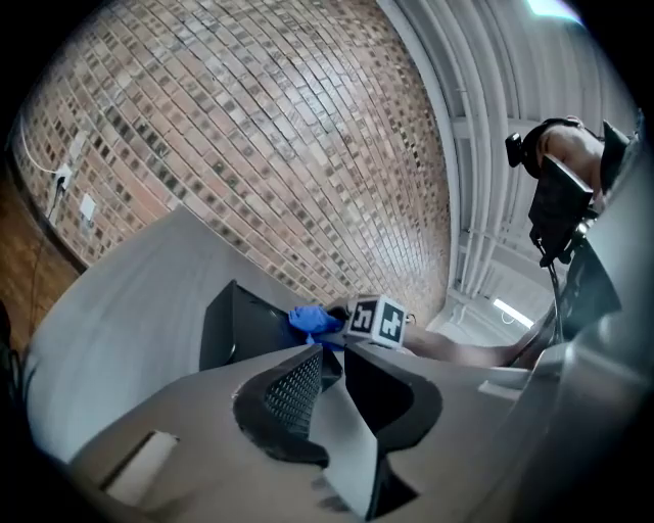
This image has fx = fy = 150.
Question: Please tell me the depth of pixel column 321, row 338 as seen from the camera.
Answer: 30.2cm

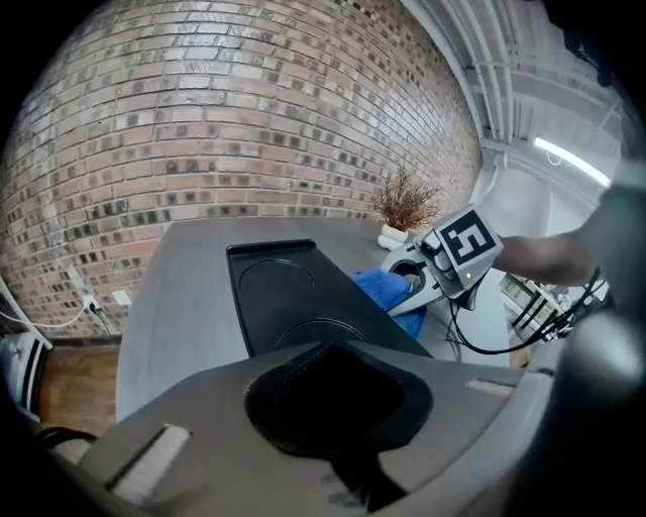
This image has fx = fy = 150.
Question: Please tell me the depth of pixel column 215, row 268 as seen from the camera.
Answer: 25.2cm

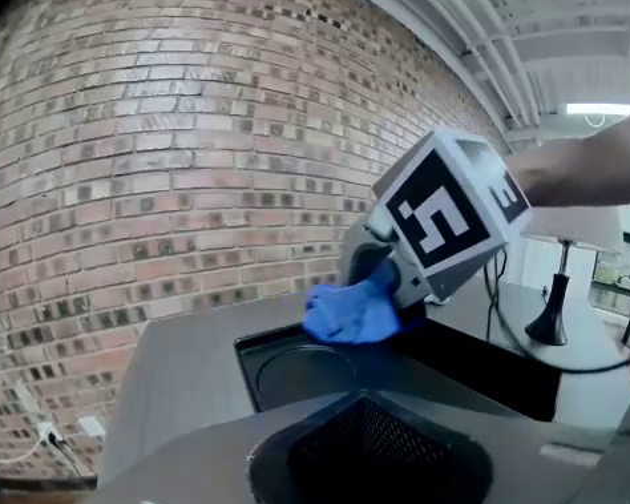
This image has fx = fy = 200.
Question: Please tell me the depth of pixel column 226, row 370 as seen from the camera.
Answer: 25.6cm

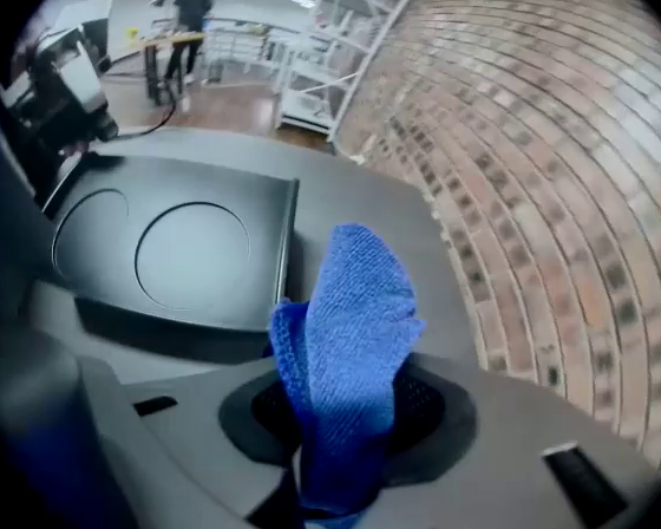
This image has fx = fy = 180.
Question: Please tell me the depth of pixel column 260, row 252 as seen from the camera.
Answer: 12.5cm

